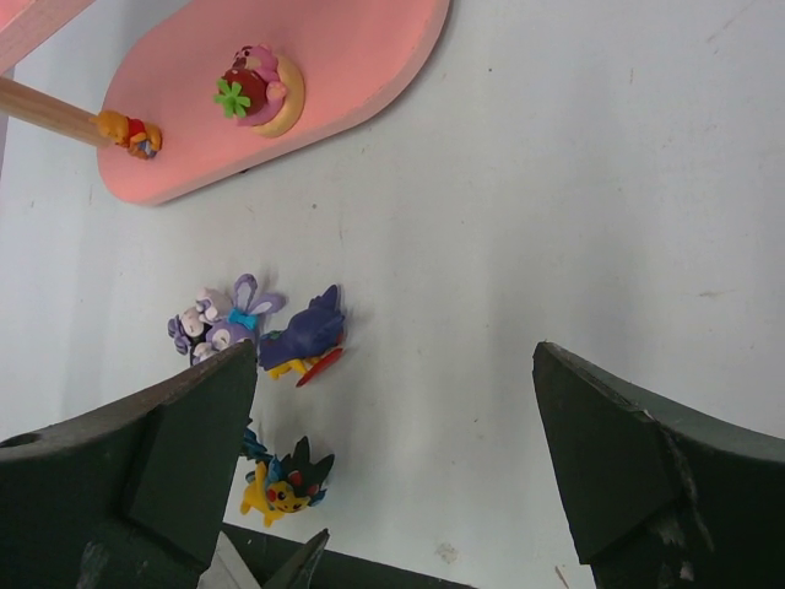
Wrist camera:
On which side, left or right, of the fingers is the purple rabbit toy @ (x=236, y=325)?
left
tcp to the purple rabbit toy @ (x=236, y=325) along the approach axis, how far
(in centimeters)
13.1
